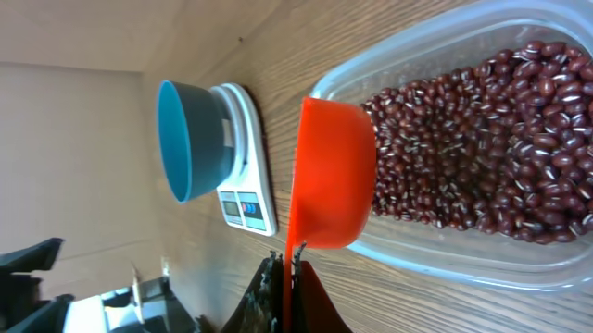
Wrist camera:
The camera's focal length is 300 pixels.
My camera shows the scoop located at (336,152); should I move up or down in this frame to point straight at it?
For the jaws to point directly at the scoop located at (336,152), the camera frame direction is up.
How far are you from the blue bowl located at (196,155)? Measure from the fingertips. In cm, please.
Right now, the blue bowl located at (196,155) is 28.1 centimeters from the gripper tips.
How far do the arm's fingertips sit from the scale located at (244,190) (cm)?
Measured from the fingertips, the scale located at (244,190) is 34.3 centimeters away.
What forward distance along the gripper's pointing direction separates the fingertips from the scoop located at (336,152) (cm)?
In the gripper's forward direction, the gap from the tips to the scoop located at (336,152) measures 2.4 centimeters.
